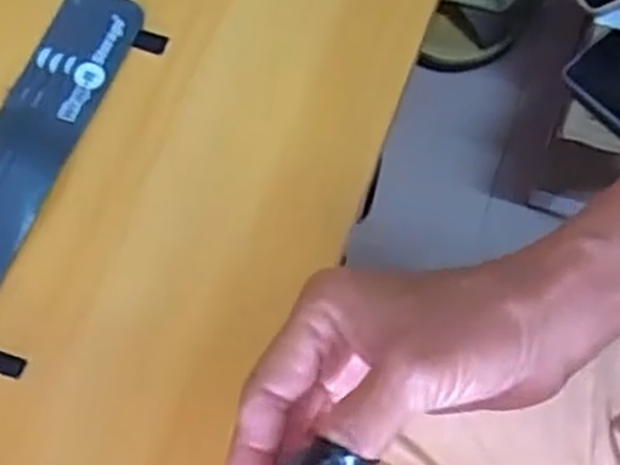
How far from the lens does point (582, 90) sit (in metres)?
0.750

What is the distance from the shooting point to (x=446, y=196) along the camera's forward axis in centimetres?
91.5

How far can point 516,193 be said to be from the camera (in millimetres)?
911

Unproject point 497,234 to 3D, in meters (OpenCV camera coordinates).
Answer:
(0.201, 0.002, 0.917)

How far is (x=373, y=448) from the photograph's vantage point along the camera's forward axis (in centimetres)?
25.5

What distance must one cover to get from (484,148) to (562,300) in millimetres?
664

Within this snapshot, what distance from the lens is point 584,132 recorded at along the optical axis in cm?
75.0

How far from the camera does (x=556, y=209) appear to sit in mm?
902

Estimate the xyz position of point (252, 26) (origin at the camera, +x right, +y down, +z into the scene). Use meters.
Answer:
(-0.030, -0.108, 0.453)

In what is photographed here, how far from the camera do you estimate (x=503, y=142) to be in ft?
3.046

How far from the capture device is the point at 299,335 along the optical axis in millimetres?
286

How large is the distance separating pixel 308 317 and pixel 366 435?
4.8cm

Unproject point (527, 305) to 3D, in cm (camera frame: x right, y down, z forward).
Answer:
(6.8, 2.3, 27.1)

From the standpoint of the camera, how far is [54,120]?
0.398 meters
